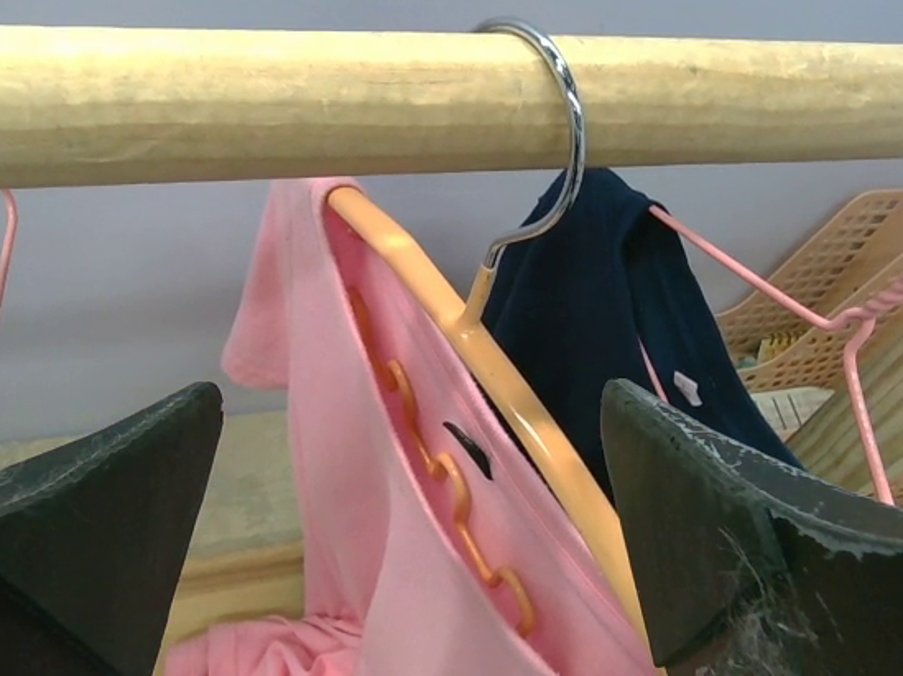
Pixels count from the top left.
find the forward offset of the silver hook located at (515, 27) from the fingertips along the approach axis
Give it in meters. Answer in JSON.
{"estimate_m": 0.043}
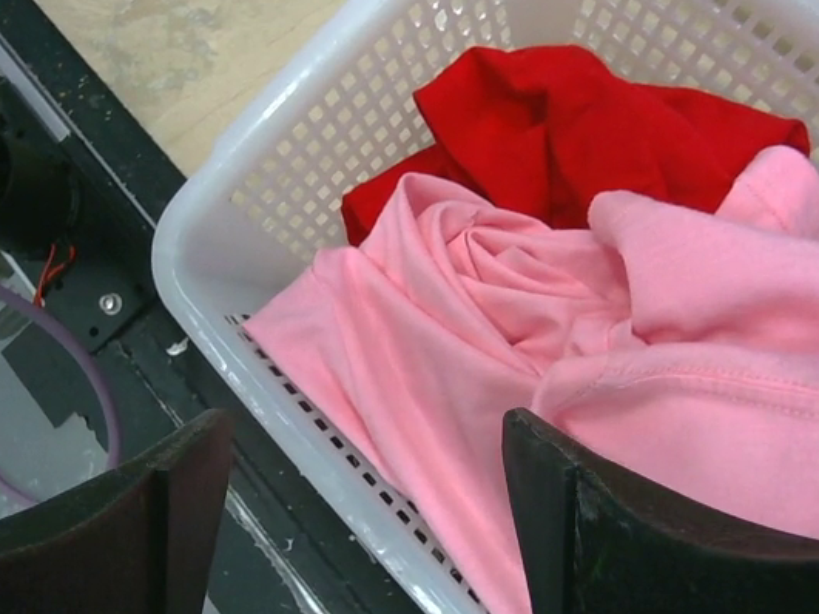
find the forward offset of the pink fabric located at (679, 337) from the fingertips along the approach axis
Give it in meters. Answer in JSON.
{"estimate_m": 0.046}
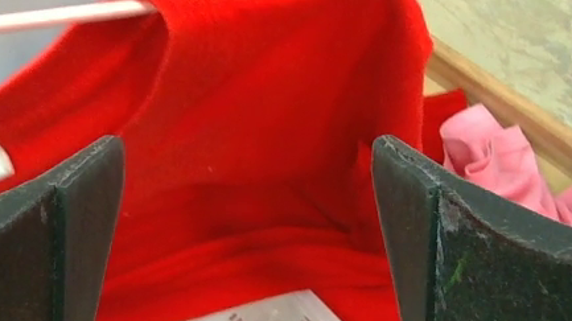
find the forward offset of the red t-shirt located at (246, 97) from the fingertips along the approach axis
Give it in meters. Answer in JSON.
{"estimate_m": 0.058}
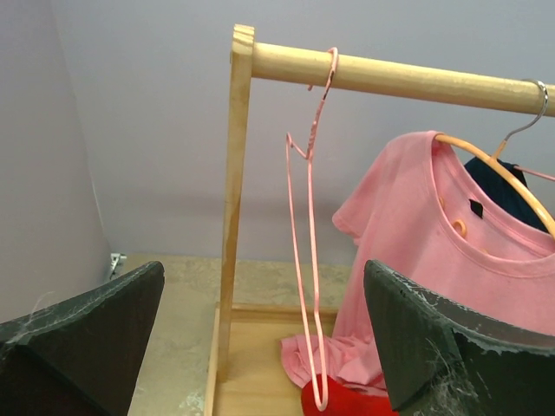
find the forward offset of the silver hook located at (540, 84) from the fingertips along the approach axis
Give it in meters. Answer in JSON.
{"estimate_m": 0.208}
